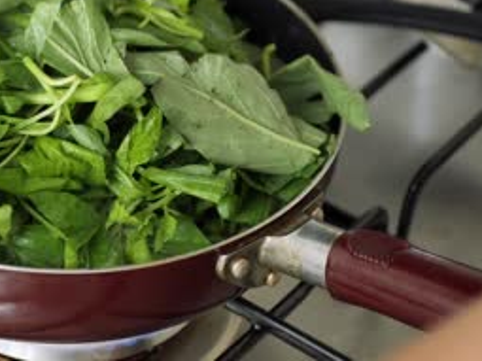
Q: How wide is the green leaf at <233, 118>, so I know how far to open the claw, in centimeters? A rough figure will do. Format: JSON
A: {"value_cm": 4}
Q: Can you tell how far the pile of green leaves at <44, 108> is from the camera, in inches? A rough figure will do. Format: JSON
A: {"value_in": 37}
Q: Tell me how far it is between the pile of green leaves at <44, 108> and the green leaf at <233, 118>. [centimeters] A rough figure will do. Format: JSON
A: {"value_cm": 8}
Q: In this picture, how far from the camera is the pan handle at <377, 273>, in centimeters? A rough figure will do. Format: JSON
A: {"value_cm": 88}
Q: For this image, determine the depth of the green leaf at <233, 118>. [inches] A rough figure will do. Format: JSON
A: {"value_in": 37}
